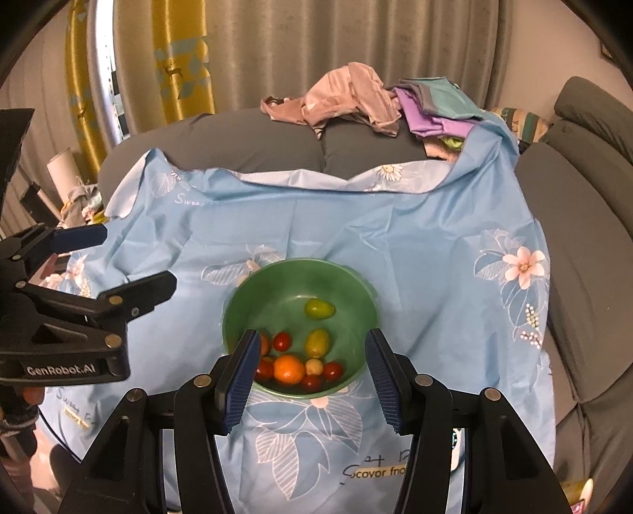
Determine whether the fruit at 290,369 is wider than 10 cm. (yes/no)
no

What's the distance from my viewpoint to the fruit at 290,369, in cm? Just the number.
29.9

